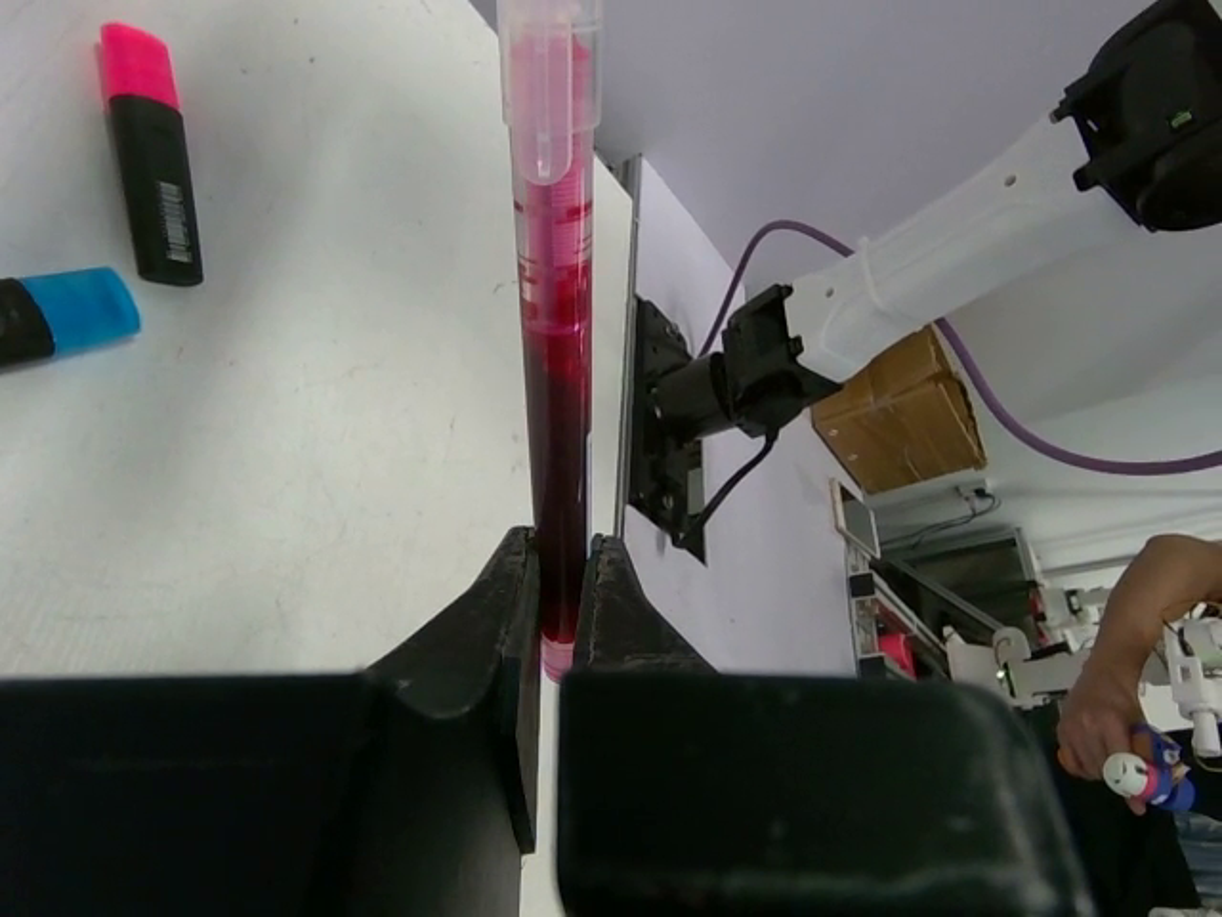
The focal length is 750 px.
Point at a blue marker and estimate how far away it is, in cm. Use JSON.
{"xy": [79, 310], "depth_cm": 25.5}
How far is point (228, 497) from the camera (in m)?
0.298
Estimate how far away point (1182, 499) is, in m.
2.339
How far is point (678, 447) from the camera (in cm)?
61.4
